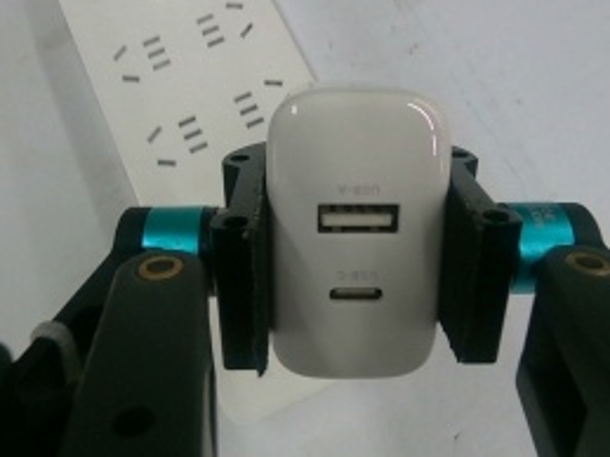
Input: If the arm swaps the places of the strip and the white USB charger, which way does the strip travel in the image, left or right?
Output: right
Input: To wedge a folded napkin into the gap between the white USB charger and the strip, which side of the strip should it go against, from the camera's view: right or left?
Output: right
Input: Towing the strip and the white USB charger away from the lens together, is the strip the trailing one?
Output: no
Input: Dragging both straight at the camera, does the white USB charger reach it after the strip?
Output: no
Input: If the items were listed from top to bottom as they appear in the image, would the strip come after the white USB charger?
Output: no
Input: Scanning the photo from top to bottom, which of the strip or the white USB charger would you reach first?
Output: the strip
